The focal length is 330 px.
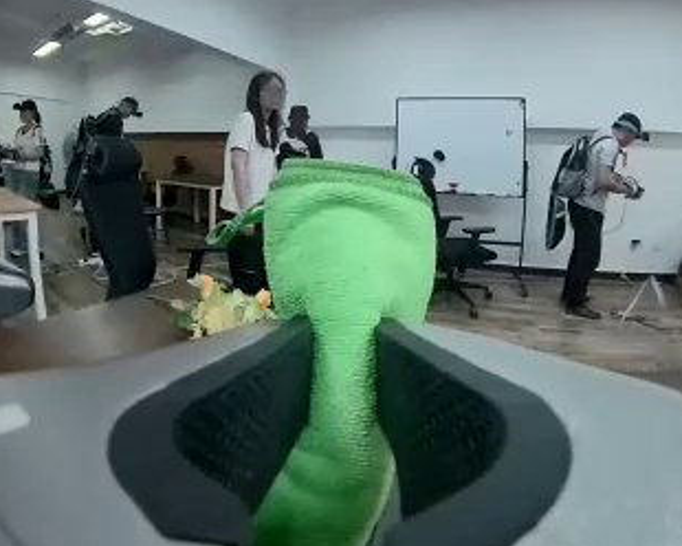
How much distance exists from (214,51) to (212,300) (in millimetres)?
2948

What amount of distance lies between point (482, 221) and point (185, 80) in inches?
176.51

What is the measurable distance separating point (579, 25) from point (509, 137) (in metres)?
1.335

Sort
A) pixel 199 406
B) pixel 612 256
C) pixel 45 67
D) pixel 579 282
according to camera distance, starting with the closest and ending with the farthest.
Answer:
pixel 199 406
pixel 579 282
pixel 612 256
pixel 45 67

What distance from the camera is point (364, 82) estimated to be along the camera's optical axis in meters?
3.076

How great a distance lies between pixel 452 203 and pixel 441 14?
1.928m

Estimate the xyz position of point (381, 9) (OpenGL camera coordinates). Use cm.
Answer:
(43.5, 269.8, -271.5)

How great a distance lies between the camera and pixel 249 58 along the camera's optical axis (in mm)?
2811

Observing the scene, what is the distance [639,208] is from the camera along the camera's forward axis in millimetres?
2436

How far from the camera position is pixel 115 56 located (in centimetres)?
449.4

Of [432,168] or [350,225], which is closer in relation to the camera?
[350,225]

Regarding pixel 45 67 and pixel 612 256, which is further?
pixel 45 67

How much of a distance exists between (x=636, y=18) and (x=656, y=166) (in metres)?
1.399

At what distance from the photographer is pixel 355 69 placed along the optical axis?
10.035 feet

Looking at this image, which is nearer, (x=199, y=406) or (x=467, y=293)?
(x=199, y=406)

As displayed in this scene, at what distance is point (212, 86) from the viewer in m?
3.933

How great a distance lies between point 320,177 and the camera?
0.384ft

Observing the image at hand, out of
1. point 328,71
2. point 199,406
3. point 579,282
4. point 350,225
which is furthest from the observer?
point 328,71

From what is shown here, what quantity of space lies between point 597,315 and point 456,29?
9.234 ft

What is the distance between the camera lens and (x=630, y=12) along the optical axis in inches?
70.31

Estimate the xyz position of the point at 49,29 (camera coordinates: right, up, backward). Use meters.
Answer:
(-4.654, 3.282, -3.208)

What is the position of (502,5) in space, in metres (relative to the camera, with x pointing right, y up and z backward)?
(1.588, 2.413, -2.250)

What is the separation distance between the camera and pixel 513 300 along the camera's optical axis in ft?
8.452
